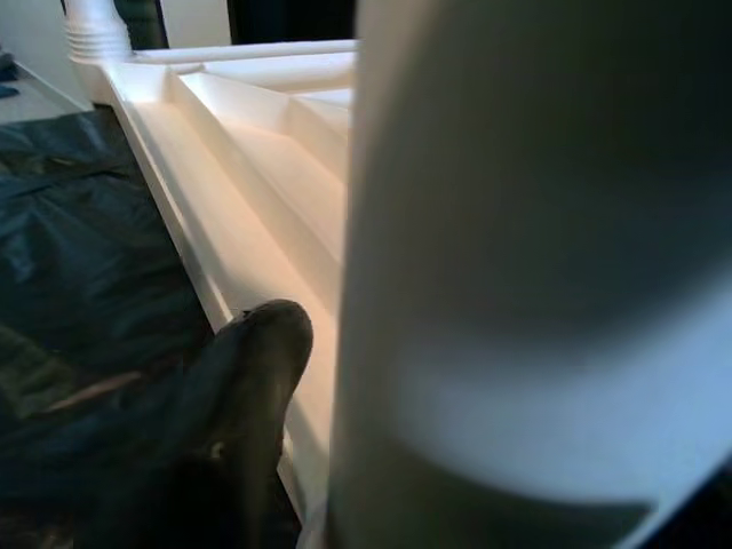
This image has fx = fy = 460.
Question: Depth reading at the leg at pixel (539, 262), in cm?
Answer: ~6.5 cm.

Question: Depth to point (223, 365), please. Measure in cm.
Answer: ~7.4 cm.

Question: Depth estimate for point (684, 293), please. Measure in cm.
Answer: ~7.0 cm.

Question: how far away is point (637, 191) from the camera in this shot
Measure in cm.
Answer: ~6.3 cm.

